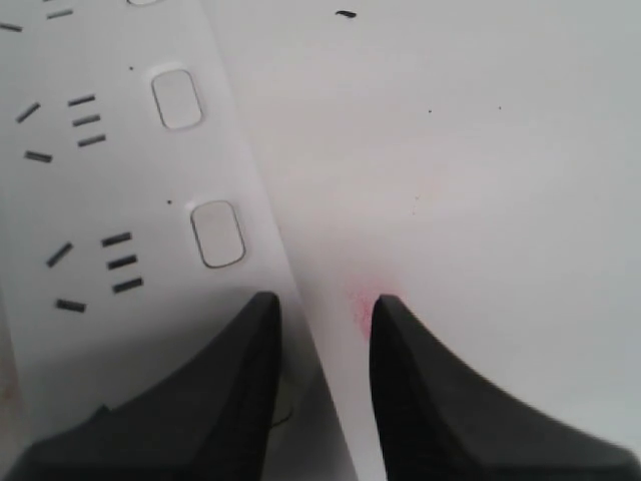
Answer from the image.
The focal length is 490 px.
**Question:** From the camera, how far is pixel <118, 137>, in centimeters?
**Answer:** 12.8 cm

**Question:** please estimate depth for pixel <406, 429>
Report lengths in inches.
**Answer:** 3.3 in

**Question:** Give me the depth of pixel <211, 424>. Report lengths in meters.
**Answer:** 0.063 m

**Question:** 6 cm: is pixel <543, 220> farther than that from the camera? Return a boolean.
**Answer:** True

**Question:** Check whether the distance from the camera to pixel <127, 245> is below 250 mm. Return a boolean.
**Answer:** True

